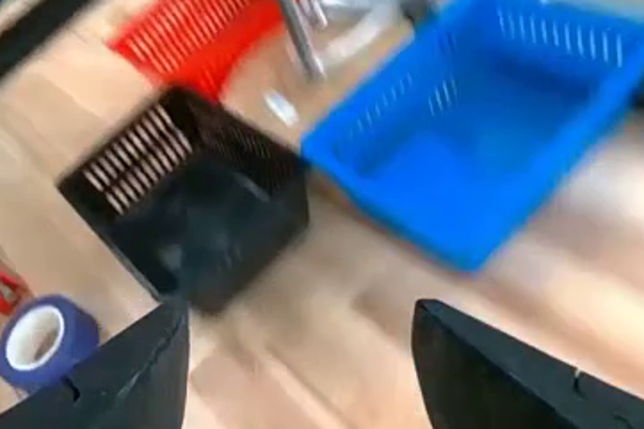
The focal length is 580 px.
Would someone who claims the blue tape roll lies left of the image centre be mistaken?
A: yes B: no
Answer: B
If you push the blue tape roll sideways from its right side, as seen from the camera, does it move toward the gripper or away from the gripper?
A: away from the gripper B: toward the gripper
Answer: A
